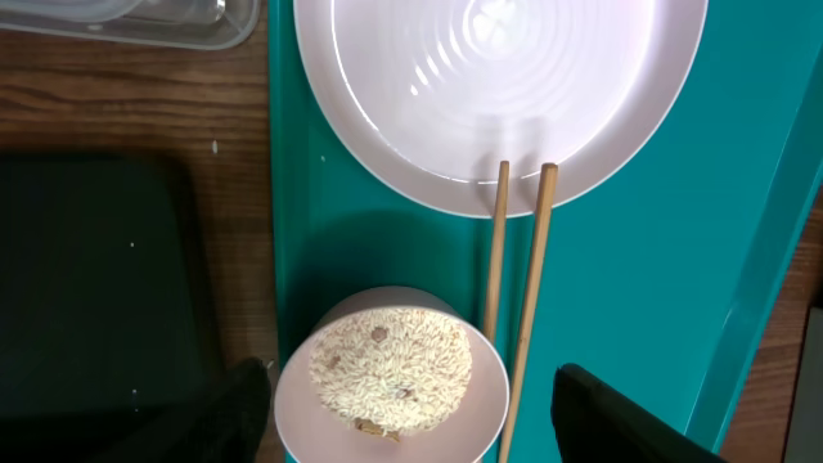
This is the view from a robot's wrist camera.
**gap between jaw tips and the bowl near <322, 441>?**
Distance is 16.8 cm.

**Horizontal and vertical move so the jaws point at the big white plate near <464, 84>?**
The move is 2.6 cm right and 4.7 cm up.

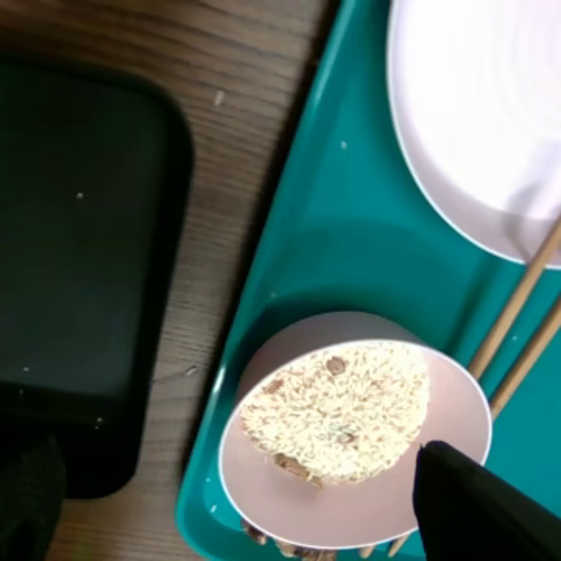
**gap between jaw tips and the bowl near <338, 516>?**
Distance is 18.6 cm.

